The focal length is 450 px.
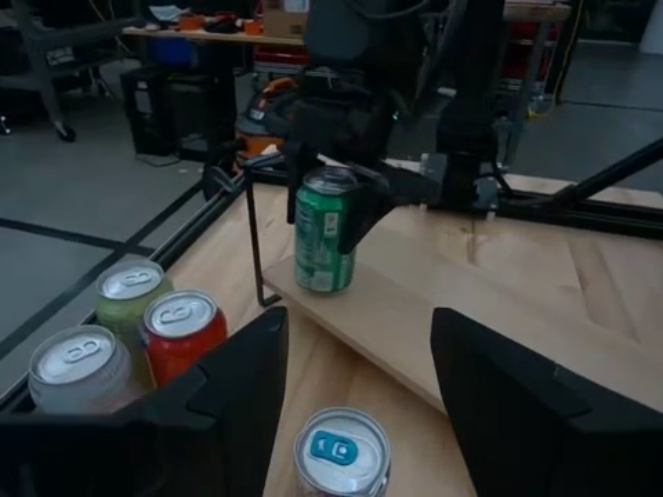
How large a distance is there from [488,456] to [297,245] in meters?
0.387

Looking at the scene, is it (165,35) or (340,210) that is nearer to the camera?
(340,210)

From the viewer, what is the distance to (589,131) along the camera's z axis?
11.269ft

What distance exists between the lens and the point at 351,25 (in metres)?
0.321

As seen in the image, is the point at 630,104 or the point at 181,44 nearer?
the point at 181,44

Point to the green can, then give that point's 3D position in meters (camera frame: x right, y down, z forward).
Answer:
(326, 231), at (-0.005, -0.016, 0.426)

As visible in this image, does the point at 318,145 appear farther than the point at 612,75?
No

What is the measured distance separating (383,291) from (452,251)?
197 mm

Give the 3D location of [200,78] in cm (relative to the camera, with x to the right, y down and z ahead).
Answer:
(-83.3, -108.5, 283.2)

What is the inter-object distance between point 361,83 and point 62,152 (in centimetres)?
324.5

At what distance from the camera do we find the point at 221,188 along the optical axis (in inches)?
29.61

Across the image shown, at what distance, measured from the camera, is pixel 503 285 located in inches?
19.99

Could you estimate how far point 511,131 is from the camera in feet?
10.691

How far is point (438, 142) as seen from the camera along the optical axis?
0.694m

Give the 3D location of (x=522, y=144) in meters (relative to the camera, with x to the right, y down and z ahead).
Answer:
(1.351, -0.738, 3.184)

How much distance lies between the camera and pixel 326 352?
1.554 feet

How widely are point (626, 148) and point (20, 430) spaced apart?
383.3cm

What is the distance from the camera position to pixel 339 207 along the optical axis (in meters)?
0.416
